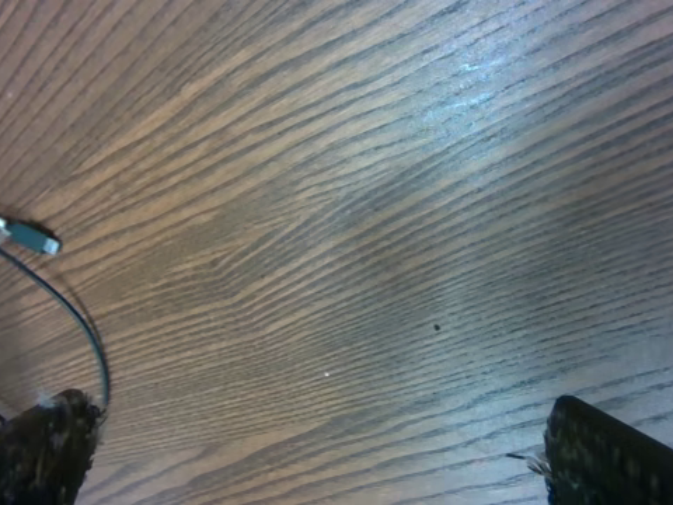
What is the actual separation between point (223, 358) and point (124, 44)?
6.13 inches

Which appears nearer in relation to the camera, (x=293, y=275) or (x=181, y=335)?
(x=293, y=275)

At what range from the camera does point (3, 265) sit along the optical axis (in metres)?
0.28

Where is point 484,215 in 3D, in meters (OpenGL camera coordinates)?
(0.054, 0.014, -0.166)

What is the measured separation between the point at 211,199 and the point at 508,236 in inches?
5.03

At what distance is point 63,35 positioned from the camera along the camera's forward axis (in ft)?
0.70

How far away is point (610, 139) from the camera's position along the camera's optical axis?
146mm

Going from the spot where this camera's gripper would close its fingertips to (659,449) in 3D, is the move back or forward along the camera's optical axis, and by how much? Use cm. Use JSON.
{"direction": "back", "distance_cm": 2.4}

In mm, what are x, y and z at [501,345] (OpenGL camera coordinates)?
(63, -36, -176)

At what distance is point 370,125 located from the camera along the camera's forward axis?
17.2 cm

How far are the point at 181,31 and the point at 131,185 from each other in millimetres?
78

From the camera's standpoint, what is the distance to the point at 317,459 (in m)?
0.22

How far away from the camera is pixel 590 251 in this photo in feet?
0.51

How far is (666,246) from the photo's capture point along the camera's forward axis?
14.8 cm

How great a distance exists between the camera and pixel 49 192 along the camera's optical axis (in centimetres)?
24.5

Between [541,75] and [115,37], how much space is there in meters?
0.18

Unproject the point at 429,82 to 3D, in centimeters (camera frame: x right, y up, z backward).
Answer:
(3.3, 6.0, -16.1)

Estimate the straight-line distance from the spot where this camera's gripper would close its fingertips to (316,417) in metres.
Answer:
0.13

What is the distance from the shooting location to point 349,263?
19.0 centimetres

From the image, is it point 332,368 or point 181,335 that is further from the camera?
point 181,335

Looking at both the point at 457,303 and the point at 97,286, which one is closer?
the point at 457,303

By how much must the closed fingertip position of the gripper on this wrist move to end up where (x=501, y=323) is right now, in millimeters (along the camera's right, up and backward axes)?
(65, 8, -79)

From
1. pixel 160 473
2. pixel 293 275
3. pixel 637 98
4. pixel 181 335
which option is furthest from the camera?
pixel 160 473

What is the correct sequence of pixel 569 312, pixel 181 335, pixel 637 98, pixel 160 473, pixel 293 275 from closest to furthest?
pixel 637 98
pixel 569 312
pixel 293 275
pixel 181 335
pixel 160 473

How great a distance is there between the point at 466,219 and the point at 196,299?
13.5cm

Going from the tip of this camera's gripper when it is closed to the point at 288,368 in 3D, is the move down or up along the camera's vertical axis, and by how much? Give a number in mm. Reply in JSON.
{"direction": "down", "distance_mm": 21}

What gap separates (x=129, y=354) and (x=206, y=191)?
114 mm
